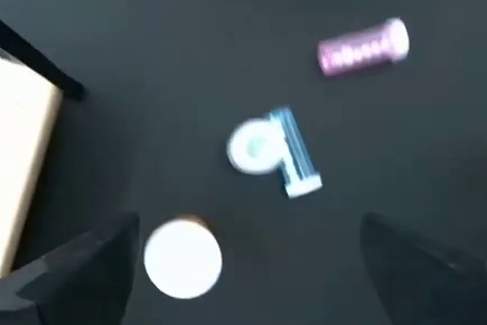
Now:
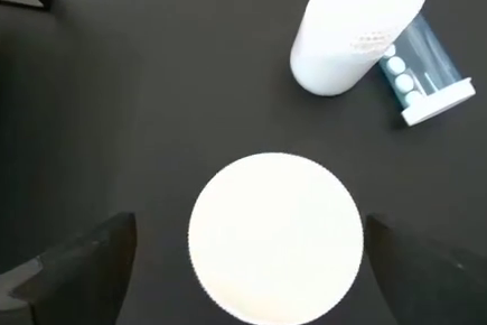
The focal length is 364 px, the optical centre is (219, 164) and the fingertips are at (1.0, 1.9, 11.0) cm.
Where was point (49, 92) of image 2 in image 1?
[84, 154]
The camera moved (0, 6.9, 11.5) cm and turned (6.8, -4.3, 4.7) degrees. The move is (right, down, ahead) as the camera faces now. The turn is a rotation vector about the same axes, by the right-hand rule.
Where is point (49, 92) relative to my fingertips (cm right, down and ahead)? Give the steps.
Match in image 1: (84, 154)
Lens distortion: small
With the camera's turn undone = (84, 154) rotated by (-6.8, 4.3, -4.7) degrees = (115, 207)
Parallax in y = 207 - 92 = 115 px
Pixels from centre = 207 - 164 = 43 px
Depth = (focal length · move down - pixels from centre · move ahead) / parallax = (364 · 6.9 - 43 · 11.5) / 115 = (2511.6 - 494.5) / 115 = 2017.1 / 115 = 17.5 cm
Right of the camera = (x - centre x) · depth / focal length = (49 - 219) · 17.5 / 364 = -8.2 cm
Down from the camera = (y - centre y) · depth / focal length = (92 - 164) · 17.5 / 364 = -3.5 cm
From the fingertips = (right, down, depth) - fingertips = (-8.2, -3.5, 17.5) - (1.0, 1.9, 11.0) = (-9.2, -5.4, 6.5) cm
Would closing now pinch that exact spot? no
